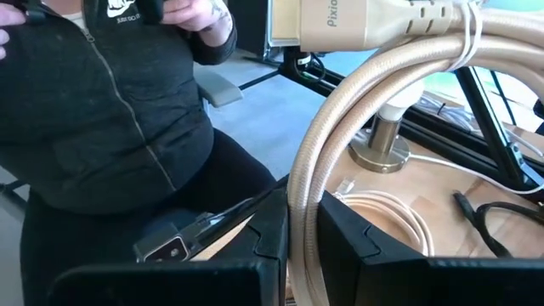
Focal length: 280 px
**Question:** Point to a beige coil, then give the depth in centimetres.
**Answer:** (303, 184), 9.2 centimeters

